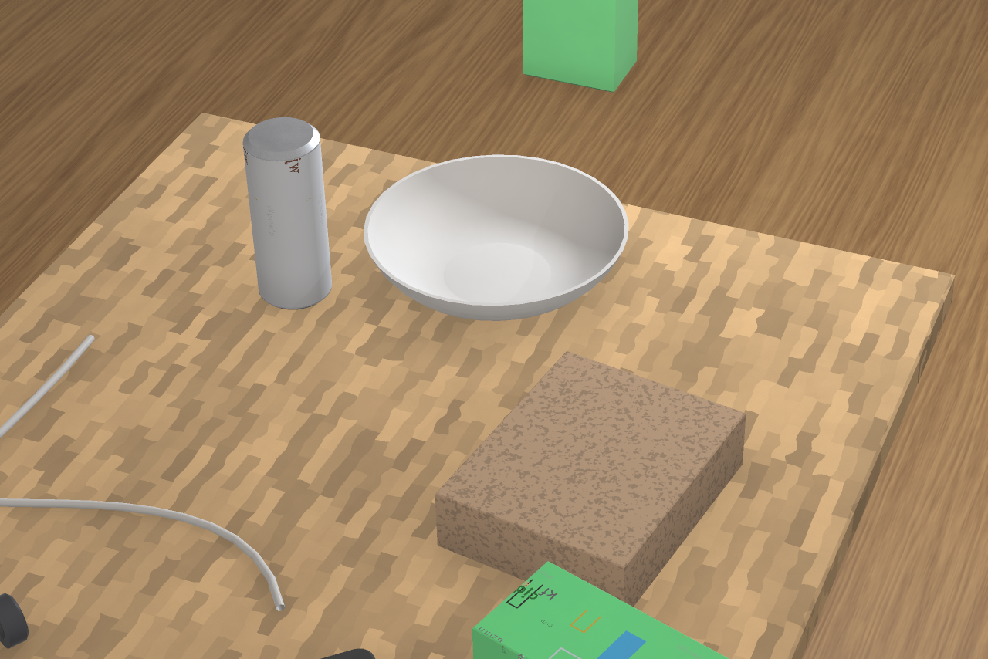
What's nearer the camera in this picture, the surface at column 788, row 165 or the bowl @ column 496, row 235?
the bowl @ column 496, row 235
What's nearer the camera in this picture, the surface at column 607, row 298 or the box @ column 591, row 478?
the box @ column 591, row 478
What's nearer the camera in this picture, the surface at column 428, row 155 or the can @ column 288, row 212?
the can @ column 288, row 212
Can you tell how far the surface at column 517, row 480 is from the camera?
4 ft
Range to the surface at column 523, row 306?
5 ft
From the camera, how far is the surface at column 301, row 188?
5 ft
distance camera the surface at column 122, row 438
5 ft
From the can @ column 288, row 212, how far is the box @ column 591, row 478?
1 ft
